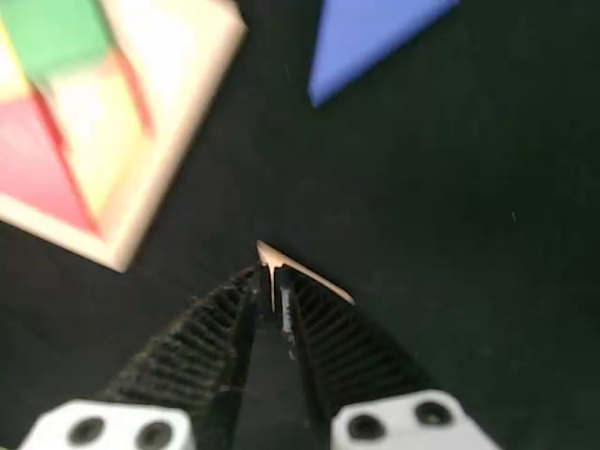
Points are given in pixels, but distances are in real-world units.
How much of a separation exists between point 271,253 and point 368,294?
5.2 cm

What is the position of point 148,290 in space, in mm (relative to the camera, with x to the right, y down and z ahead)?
(-69, 34, 201)

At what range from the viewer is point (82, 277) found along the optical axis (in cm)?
19.9

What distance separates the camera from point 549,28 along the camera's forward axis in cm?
17.0

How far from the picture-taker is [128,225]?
18.9 cm

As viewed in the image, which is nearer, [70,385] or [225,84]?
[225,84]

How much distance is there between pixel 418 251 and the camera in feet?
0.65

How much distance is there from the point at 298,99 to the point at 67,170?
10.2 cm

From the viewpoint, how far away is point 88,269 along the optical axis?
0.648ft

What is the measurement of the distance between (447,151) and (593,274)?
0.316 ft

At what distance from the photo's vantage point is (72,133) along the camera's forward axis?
0.18 meters

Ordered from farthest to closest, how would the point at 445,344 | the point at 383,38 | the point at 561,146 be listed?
1. the point at 445,344
2. the point at 561,146
3. the point at 383,38

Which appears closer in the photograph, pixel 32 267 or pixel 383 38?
pixel 383 38

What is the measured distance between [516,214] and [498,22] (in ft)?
0.27

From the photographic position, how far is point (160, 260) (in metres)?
0.20

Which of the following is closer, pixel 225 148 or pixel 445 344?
pixel 225 148

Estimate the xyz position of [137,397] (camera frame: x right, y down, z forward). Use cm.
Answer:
(-3.0, 3.4, 8.2)

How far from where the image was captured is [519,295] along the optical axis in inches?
8.10

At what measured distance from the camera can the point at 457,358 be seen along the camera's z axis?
21.6cm

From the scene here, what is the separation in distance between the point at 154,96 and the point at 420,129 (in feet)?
0.37

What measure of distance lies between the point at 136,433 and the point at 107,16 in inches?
6.05

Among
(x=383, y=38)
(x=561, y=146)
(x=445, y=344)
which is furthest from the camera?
(x=445, y=344)

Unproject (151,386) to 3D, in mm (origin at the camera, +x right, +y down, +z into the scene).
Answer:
(-28, 33, 85)
